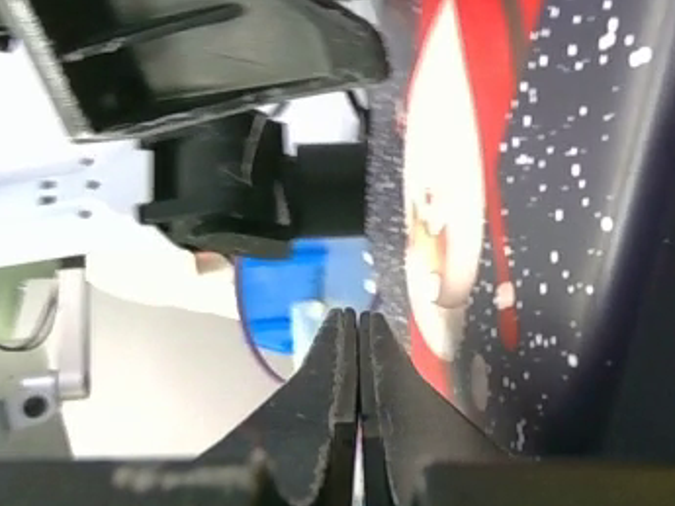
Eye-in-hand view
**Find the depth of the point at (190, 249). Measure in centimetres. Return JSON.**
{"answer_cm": 47.8}

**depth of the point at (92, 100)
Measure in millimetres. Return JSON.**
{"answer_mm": 199}

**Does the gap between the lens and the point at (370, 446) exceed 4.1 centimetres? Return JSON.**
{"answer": true}

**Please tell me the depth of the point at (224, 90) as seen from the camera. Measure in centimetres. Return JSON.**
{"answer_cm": 19.6}

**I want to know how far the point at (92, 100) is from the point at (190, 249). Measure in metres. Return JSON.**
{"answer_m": 0.283}

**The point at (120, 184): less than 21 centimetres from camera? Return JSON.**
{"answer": false}

